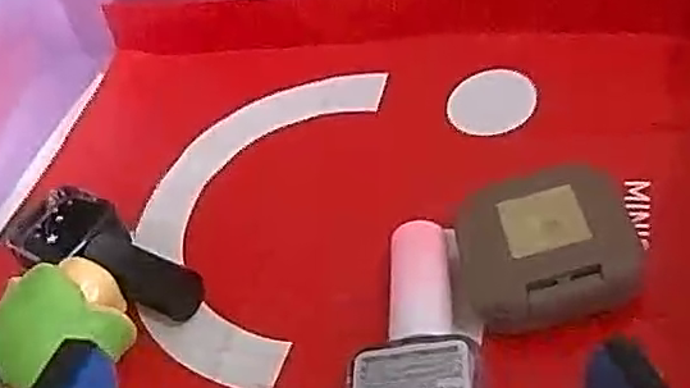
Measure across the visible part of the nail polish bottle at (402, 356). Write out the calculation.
Actual span: about 3.1 cm
Endpoints: (356, 356), (480, 356)
Span in pixels = 480 - 356 = 124 px
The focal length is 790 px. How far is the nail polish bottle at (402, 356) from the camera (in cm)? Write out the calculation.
Distance = focal length * actual span / span in pixels = 790 * 3.1 / 124 = 19.8 cm
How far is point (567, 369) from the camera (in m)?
0.196
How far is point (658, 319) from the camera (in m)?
0.199
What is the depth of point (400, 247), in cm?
22.5
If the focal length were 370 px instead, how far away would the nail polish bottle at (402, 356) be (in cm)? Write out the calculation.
Distance = focal length * actual span / span in pixels = 370 * 3.1 / 124 = 9.2 cm
